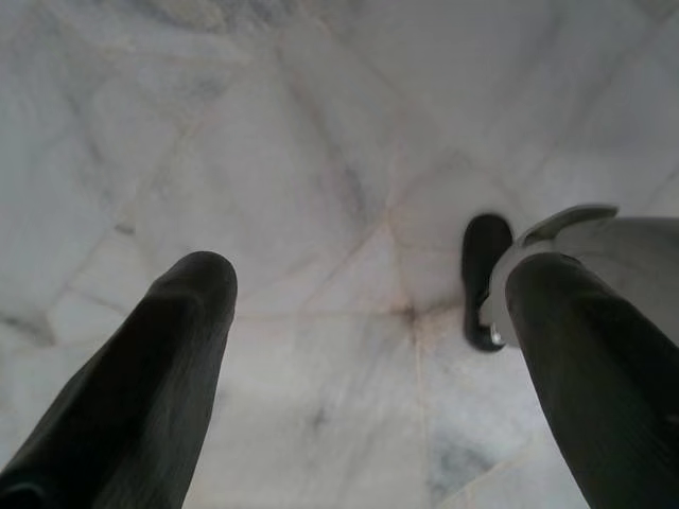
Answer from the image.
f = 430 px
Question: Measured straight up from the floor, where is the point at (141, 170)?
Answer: It's 0.000 metres up.

